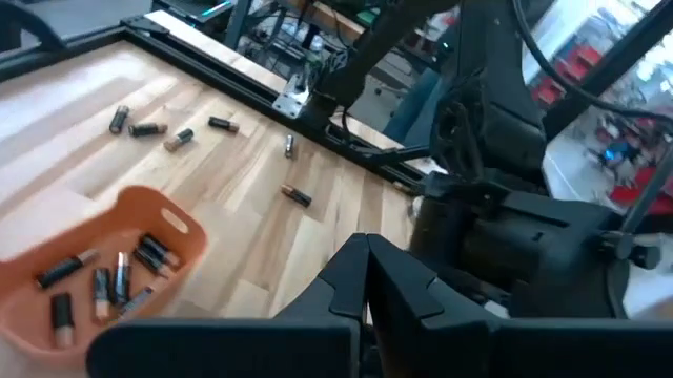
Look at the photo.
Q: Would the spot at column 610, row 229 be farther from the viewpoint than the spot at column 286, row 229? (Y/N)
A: N.
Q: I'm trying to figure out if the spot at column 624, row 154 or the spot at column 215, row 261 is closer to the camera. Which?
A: spot at column 215, row 261
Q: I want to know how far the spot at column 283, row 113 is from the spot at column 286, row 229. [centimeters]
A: 26.5
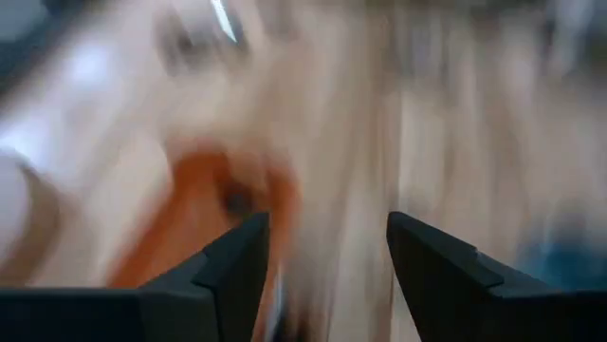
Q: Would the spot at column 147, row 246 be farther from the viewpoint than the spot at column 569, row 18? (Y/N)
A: N.
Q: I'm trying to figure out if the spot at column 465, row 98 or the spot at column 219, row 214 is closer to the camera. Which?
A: spot at column 219, row 214
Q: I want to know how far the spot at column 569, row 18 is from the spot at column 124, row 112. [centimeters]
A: 53.6
